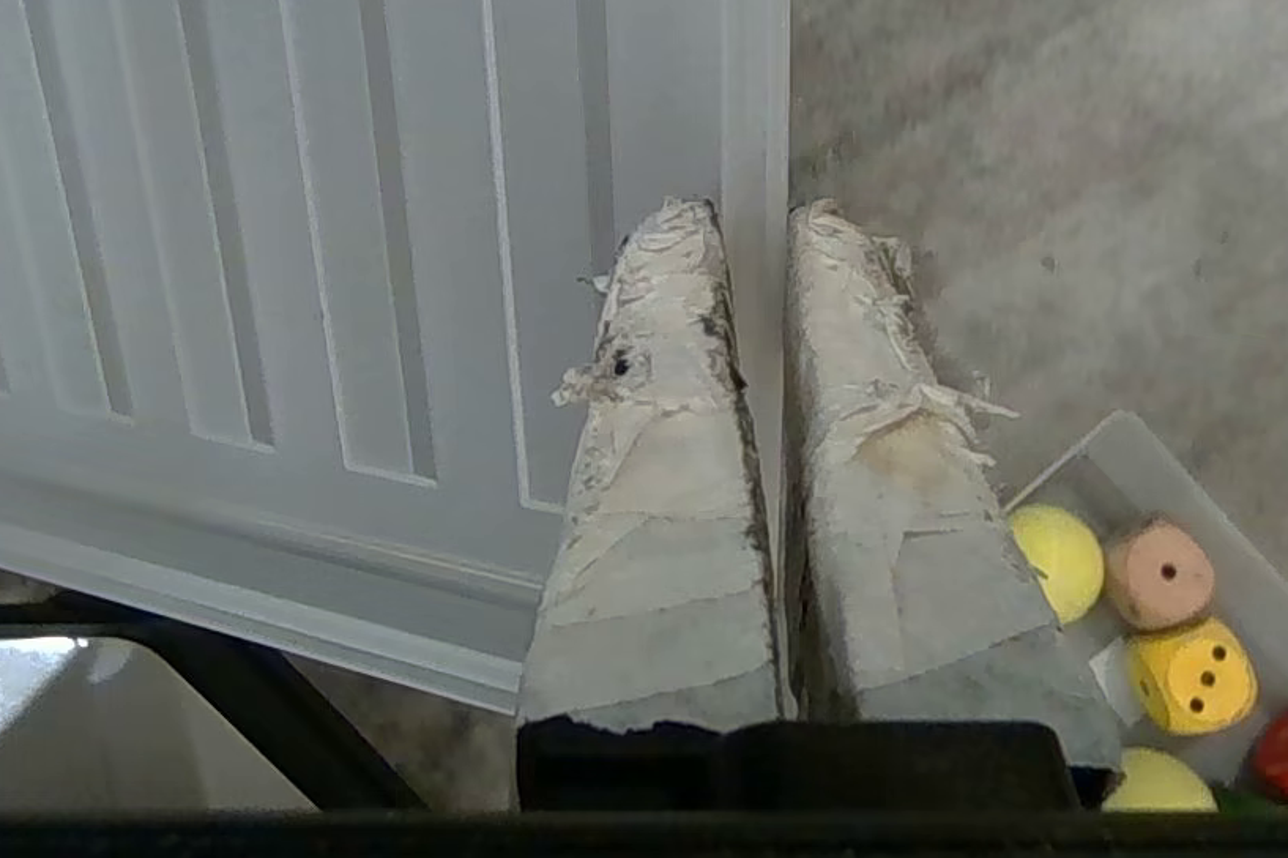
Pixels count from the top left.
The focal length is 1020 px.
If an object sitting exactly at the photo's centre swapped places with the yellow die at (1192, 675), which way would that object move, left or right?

Right

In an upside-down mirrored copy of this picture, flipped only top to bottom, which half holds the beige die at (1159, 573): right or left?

Right

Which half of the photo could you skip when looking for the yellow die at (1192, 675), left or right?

Left

